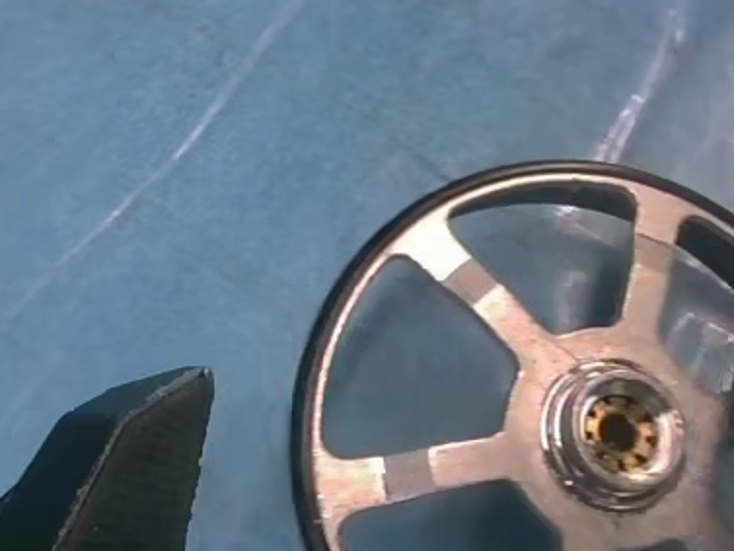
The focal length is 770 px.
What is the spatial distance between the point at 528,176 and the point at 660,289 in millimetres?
25

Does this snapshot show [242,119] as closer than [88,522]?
No

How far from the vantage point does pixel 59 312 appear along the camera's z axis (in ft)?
0.500

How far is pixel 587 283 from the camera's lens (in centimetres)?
13.2

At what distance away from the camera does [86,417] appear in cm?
7.7

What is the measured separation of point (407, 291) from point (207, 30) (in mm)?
73

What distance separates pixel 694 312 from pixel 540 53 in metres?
0.057

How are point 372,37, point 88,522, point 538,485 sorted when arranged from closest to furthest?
1. point 88,522
2. point 538,485
3. point 372,37

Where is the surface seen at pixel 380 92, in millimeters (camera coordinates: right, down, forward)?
(3, -36, 151)

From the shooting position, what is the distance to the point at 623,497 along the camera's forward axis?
3.88 inches

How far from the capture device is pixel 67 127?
0.540 feet

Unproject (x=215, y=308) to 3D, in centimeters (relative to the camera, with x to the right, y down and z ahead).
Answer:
(-2.9, 0.7, 14.6)

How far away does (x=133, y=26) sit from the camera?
16.8cm

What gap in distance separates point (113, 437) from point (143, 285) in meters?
0.080

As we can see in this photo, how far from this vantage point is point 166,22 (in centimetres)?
16.7

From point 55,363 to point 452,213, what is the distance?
8.7cm

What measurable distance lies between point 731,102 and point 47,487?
127 mm

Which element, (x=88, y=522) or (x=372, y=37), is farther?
(x=372, y=37)

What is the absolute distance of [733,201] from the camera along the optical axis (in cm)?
13.1

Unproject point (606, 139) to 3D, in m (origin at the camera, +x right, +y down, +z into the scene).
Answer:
(0.044, -0.025, 0.139)

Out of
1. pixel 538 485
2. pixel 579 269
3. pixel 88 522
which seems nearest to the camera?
pixel 88 522

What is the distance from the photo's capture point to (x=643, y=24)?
14.4 centimetres

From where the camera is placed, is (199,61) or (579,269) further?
(199,61)
